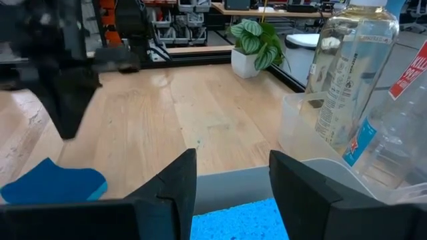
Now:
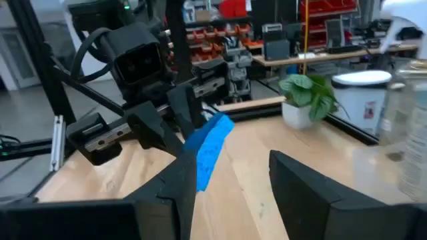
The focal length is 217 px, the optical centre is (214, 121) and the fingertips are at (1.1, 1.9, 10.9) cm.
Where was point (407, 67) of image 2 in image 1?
[340, 13]
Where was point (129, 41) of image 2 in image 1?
out of view
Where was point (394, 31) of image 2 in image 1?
out of view
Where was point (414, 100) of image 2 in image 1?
[340, 51]
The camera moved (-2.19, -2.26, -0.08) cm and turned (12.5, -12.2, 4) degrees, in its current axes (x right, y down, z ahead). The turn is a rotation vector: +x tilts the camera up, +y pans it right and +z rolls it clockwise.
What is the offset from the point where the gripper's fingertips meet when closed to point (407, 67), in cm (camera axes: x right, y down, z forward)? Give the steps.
Match in image 1: (340, 13)
Lens distortion: small
With the camera's turn undone = (340, 13) rotated by (-12.5, 12.2, -4) degrees = (388, 45)
Parallax in y = 45 - 67 = -22 px
Pixels from centre = 45 - 121 = -76 px
Depth = (focal length × move down - pixels from centre × move ahead) / parallax = (217 × (-2.26) - (-76) × (-0.08)) / (-22) = (-490.42 - 6.08) / (-22) = -496.5 / (-22) = 22.6 cm
Right of the camera ≈ 20.4 cm
Down from the camera ≈ -5.7 cm
Offset = (right, down, depth) - fingertips = (20.4, -5.7, 22.6) - (1.1, 1.9, 10.9) = (19.3, -7.6, 11.7) cm
Would closing now pinch that exact spot? no
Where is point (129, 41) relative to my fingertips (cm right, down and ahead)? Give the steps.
Match in image 1: out of view, so can't triangulate
Depth by eye ≈ 20.2 cm
Right of the camera = (x - centre x) × depth / focal length = (129 - 214) × 20.2 / 217 = -7.9 cm
Down from the camera = (y - centre y) × depth / focal length = (41 - 121) × 20.2 / 217 = -7.4 cm
Offset = (right, down, depth) - fingertips = (-7.9, -7.4, 20.2) - (1.1, 1.9, 10.9) = (-9.0, -9.3, 9.3) cm
Would closing now pinch that exact spot? no
